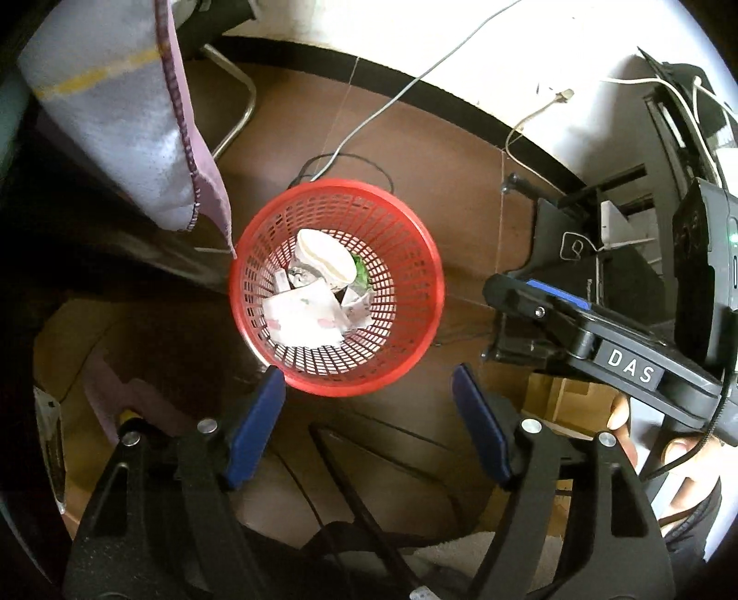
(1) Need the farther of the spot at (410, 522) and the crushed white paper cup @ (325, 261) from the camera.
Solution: It's the spot at (410, 522).
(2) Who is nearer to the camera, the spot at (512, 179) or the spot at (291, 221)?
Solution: It's the spot at (291, 221).
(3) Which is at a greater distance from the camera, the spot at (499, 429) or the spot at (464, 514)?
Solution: That would be the spot at (464, 514).
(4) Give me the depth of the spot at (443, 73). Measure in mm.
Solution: Approximately 638 millimetres.
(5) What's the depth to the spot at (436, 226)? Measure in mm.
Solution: 787 millimetres, roughly.
